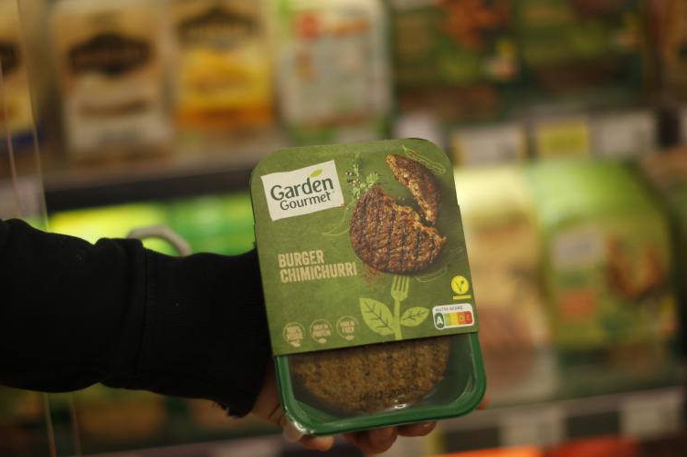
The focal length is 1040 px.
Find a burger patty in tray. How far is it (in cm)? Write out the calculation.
Location: (374, 373)
Edge pixels: (297, 382), (447, 364)
Size in pixels = sqrt((447 - 297)^2 + (382 - 364)^2) = 151 px
Physical size ≈ 9.6 cm
Depth = focal length * physical size / size in pixels = 1040 * 9.6 / 151 = 66.1 cm
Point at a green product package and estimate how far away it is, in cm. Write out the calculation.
Location: (365, 286)
Edge pixels: (338, 144), (393, 423)
Size in pixels = sqrt((393 - 338)^2 + (423 - 144)^2) = 284 px
Physical size ≈ 18.2 cm
Depth = focal length * physical size / size in pixels = 1040 * 18.2 / 284 = 66.6 cm
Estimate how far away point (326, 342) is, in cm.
65.5
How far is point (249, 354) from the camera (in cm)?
74.0
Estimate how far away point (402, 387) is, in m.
0.667
